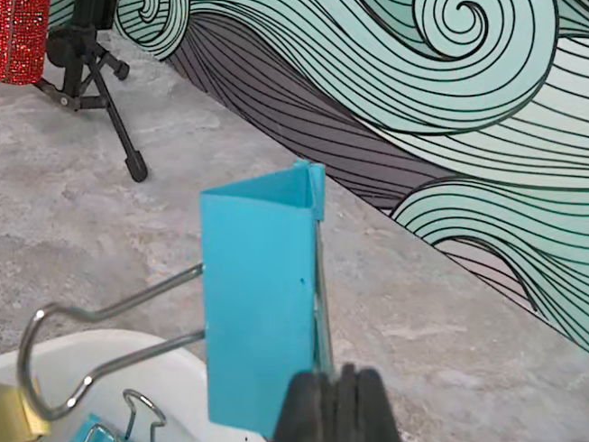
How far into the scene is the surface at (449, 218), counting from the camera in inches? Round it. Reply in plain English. Approximately 23 in.
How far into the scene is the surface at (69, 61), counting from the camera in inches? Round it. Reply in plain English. Approximately 24 in.
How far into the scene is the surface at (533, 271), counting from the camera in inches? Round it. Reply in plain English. Approximately 22 in.
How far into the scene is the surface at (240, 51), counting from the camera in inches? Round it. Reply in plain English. Approximately 27 in.
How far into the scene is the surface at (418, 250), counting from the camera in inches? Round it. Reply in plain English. Approximately 24 in.
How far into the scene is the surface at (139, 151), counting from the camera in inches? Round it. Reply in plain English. Approximately 23 in.
